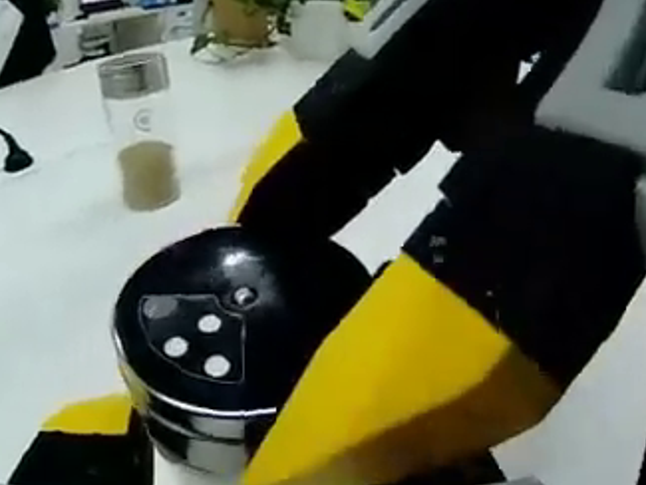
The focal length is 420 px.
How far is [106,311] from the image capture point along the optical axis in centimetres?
23.1

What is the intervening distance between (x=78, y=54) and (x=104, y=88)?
4.374 meters

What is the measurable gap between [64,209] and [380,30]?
0.334 m

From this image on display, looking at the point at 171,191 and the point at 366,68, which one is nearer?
the point at 366,68

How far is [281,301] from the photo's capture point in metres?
0.083

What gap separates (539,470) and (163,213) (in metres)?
0.316

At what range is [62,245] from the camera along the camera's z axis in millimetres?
279

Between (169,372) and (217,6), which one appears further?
(217,6)

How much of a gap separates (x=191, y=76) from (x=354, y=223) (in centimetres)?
54.7

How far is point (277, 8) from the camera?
76.0 cm

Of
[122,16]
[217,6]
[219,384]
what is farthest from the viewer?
[122,16]

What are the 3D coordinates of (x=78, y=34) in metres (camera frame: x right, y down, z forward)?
(-2.448, -2.126, 3.361)

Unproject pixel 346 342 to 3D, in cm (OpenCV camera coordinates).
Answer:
(0.3, 1.2, 5.1)

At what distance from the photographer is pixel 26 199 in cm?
32.9

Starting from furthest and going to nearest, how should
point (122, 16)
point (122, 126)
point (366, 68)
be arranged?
1. point (122, 16)
2. point (122, 126)
3. point (366, 68)

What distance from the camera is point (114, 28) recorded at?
9.638 feet

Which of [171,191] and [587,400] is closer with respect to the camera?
[587,400]

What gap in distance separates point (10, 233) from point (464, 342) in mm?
371

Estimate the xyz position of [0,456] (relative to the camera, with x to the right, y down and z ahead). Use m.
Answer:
(-0.150, 0.110, 0.139)

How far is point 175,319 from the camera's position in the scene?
0.075m

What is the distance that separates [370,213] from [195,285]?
265mm

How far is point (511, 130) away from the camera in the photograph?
44mm

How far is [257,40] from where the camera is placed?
35.78 inches
